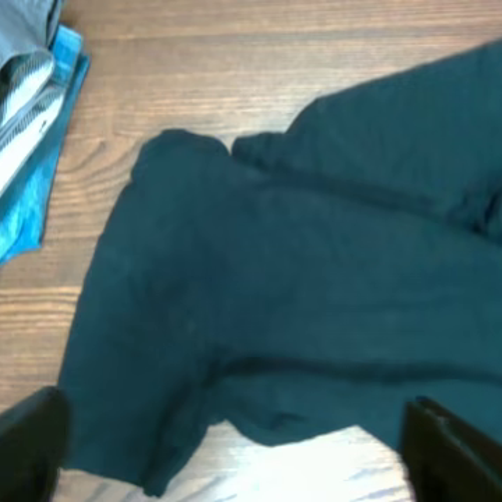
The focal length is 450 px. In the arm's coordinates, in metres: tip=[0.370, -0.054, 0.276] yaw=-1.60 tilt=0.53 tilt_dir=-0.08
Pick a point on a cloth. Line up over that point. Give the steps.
Cloth: pixel (16, 221)
Spot straight below the gripper: (226, 316)
Gap right in the picture: about -0.165 m
Gap up in the picture: about 0.073 m
Picture right, in the arm's axes = (cos(yaw), sin(yaw)) = (cos(-1.60), sin(-1.60)) = (-0.029, -1.000)
Picture up, in the arm's axes = (-sin(yaw), cos(yaw)) = (1.000, -0.029)
Move = gap right * picture right + gap up * picture up = -0.165 * (-0.029, -1.000) + 0.073 * (1.000, -0.029) = (0.078, 0.163) m
New position = tip + move = (0.370, -0.054) + (0.078, 0.163) = (0.448, 0.109) m
Distance to move = sqrt(0.078^2 + 0.163^2) = 0.181 m
Lined up to begin with (within 0.02 m)? 0.181 >= 0.02, so no
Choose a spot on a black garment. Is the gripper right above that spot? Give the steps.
Black garment: pixel (335, 276)
Spot straight below the gripper: (226, 316)
Gap right in the picture: about 0.091 m
Gap up in the picture: about 0.033 m
Picture right, in the arm's axes = (cos(yaw), sin(yaw)) = (cos(-1.60), sin(-1.60)) = (-0.029, -1.000)
Picture up, in the arm's axes = (-sin(yaw), cos(yaw)) = (1.000, -0.029)
Move = gap right * picture right + gap up * picture up = 0.091 * (-0.029, -1.000) + 0.033 * (1.000, -0.029) = (0.030, -0.092) m
New position = tip + move = (0.370, -0.054) + (0.030, -0.092) = (0.400, -0.146) m
Distance to move = sqrt(0.030^2 + (-0.092)^2) = 0.097 m
Lined up (within 0.02 m)? 0.097 >= 0.02, so no
